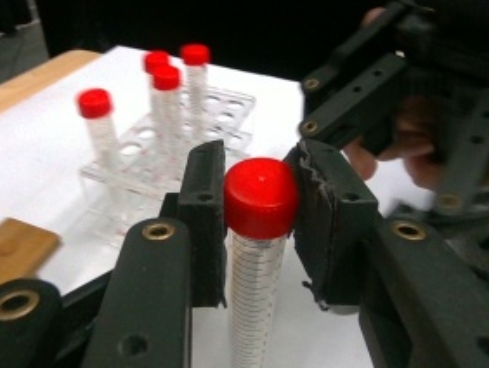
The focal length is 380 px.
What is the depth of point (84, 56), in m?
0.635
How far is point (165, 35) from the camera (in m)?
1.260
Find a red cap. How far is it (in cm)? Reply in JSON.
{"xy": [262, 198], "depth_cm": 8.2}
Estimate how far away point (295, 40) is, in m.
0.996
